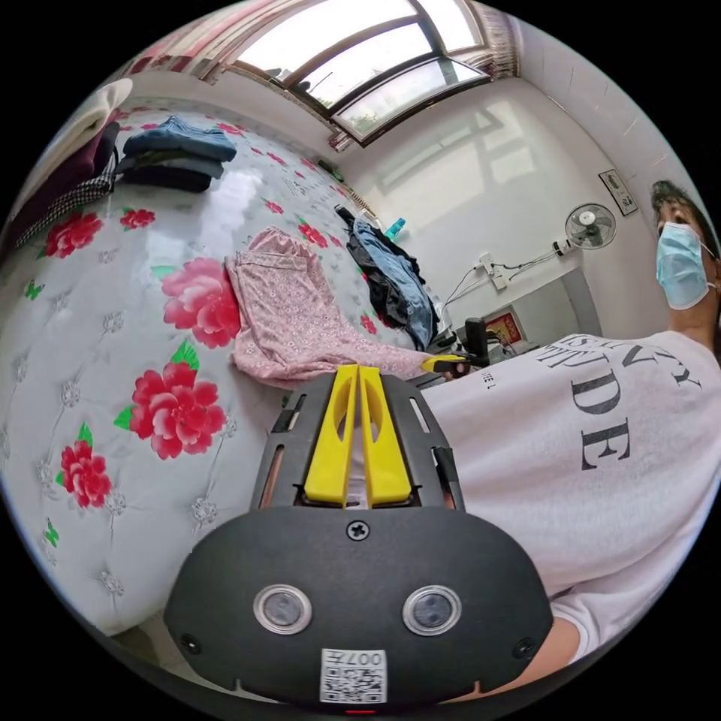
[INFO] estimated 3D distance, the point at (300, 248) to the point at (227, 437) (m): 0.468
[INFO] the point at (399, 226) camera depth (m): 1.516
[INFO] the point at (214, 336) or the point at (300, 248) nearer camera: point at (214, 336)
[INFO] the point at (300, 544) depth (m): 0.041
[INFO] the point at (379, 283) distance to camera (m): 0.857
